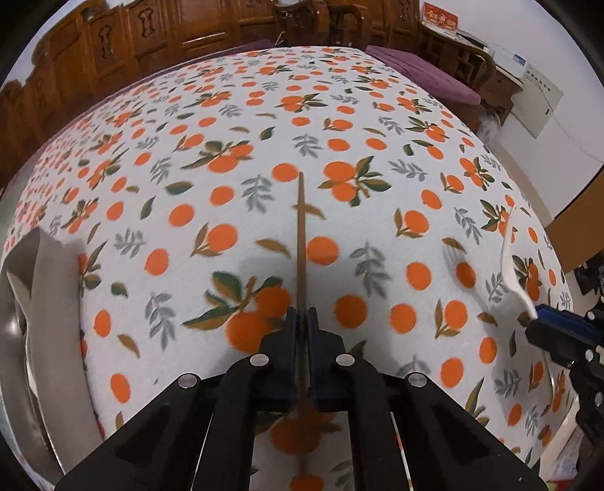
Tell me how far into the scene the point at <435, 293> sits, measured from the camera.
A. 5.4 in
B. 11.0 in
A
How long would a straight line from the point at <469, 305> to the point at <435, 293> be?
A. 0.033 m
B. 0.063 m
A
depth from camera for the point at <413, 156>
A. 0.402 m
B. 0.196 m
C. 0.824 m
B
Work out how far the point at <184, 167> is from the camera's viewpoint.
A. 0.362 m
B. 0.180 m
B
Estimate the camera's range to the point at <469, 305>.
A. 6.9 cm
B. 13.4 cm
B
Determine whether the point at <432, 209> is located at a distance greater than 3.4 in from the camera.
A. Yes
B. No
A
